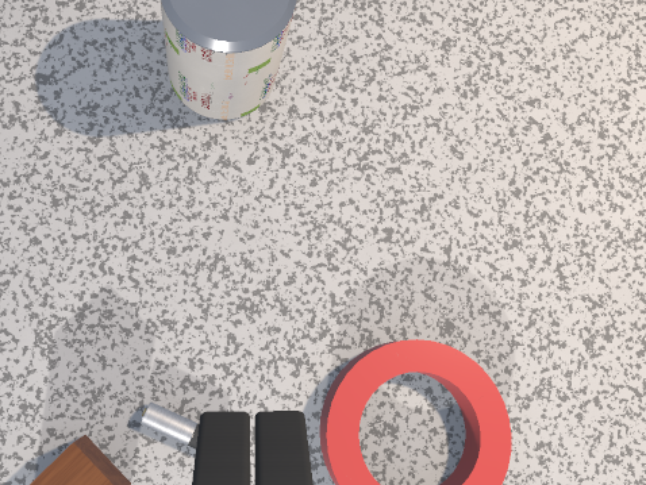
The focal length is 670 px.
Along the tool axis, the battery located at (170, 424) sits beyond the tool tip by 23.7 cm.
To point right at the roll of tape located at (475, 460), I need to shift 13.5 cm to the right and 19.4 cm down.
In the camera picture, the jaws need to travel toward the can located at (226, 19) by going up.
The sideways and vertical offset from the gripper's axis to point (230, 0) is 1.1 cm to the left and 7.1 cm up.
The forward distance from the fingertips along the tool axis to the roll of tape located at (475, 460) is 23.1 cm.
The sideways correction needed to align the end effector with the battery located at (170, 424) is 5.0 cm to the left.
